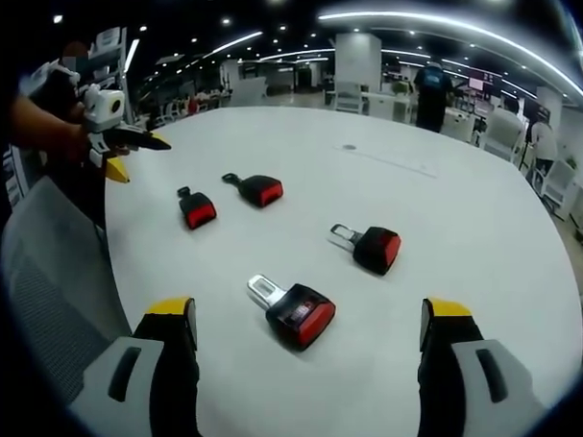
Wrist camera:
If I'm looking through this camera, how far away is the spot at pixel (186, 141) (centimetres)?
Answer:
~76 cm
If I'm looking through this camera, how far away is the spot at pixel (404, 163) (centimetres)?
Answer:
~50 cm
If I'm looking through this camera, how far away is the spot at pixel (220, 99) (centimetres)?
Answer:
~366 cm
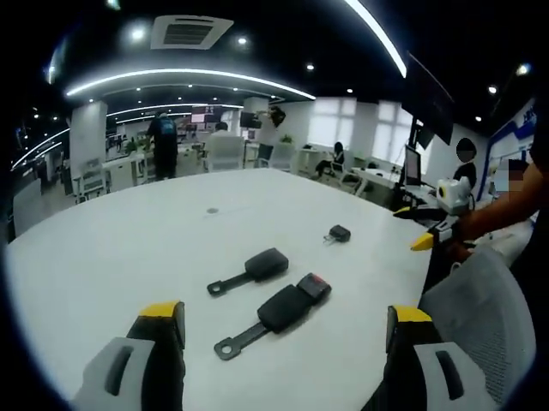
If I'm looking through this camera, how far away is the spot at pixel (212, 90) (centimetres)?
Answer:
~437 cm
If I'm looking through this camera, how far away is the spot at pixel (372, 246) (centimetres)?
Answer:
~46 cm
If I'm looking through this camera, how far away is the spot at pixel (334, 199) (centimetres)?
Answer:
~80 cm
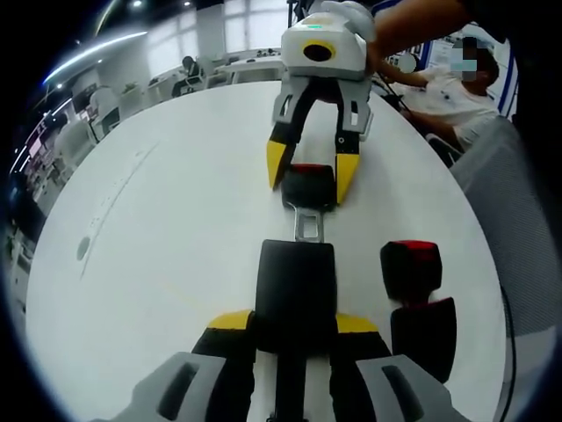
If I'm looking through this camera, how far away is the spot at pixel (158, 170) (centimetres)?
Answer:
~22 cm
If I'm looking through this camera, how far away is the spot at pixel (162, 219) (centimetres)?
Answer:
~17 cm
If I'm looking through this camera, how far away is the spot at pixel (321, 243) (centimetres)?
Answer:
~13 cm
